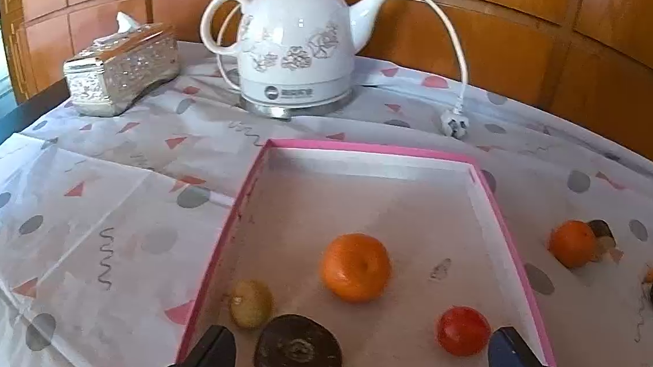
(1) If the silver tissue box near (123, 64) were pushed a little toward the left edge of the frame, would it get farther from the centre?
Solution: Yes.
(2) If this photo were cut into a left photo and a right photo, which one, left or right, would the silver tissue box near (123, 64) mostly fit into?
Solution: Left.
